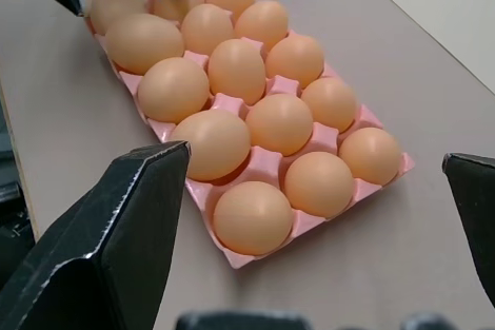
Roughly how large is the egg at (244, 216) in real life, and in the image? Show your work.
Actual size ~ 4.1 cm
Opposite edges: (215, 209), (291, 228)
Size in pixels = sqrt((291 - 215)**2 + (228 - 209)**2) = 78 px
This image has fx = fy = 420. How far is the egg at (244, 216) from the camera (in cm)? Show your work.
Distance from the camera = focal length * actual size / size in pixels = 420 * 4.1 / 78 = 22.1 cm
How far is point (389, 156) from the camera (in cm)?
26.0
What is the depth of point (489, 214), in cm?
8.2
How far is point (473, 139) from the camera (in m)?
0.33
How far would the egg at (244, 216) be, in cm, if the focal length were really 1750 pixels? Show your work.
Distance from the camera = focal length * actual size / size in pixels = 1750 * 4.1 / 78 = 92.0 cm
